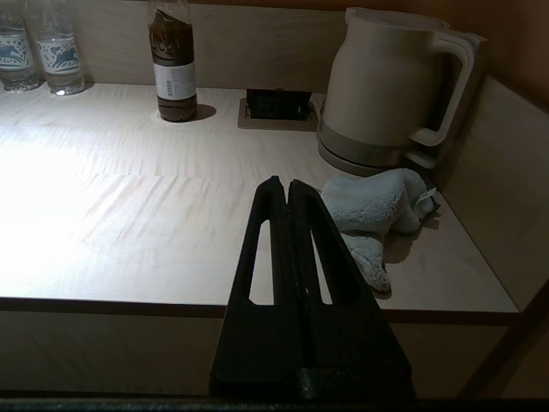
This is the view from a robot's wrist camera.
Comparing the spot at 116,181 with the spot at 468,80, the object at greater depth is the spot at 116,181.
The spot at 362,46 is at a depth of 17.0 inches.
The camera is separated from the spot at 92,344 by 13.5 inches.
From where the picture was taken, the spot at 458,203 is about 17.4 inches away.
